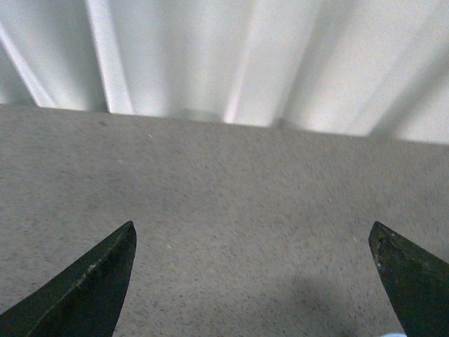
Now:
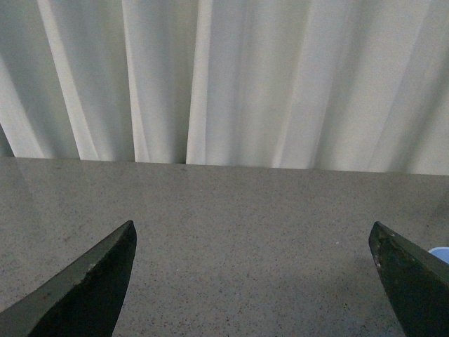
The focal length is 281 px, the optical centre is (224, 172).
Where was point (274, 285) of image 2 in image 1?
[186, 325]
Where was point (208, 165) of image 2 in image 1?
[139, 116]
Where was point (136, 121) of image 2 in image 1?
[14, 54]
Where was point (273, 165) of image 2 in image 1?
[225, 119]
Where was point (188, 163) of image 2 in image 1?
[111, 111]
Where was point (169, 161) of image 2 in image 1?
[86, 108]
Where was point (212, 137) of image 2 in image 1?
[137, 82]
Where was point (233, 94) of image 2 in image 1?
[159, 21]
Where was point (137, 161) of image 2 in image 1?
[40, 105]
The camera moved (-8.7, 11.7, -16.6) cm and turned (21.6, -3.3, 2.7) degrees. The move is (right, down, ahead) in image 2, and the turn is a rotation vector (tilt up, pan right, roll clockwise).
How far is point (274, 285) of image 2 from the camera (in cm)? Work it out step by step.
Match in image 1: (186, 325)
Lens distortion: small
With the camera's turn undone = (186, 325) rotated by (-21.6, 3.3, -2.7) degrees = (205, 509)
Disparity in y = 509 - 285 = 224 px
Pixels from centre = 509 - 172 = 337 px
Depth = (focal length · move down - pixels from centre · move ahead) / disparity = (281 · 11.7 - 337 · (-16.6)) / 224 = (3287.7 - (-5594.2)) / 224 = 8881.9 / 224 = 39.7 cm
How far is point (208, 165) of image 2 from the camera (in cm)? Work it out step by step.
Match in image 1: (139, 116)
Lens distortion: small
With the camera's turn undone = (139, 116) rotated by (-21.6, 3.3, -2.7) degrees = (157, 227)
Disparity in y = 227 - 165 = 62 px
Pixels from centre = 227 - 172 = 55 px
Depth = (focal length · move down - pixels from centre · move ahead) / disparity = (281 · 11.7 - 55 · (-16.6)) / 62 = (3287.7 - (-913)) / 62 = 4200.7 / 62 = 67.8 cm
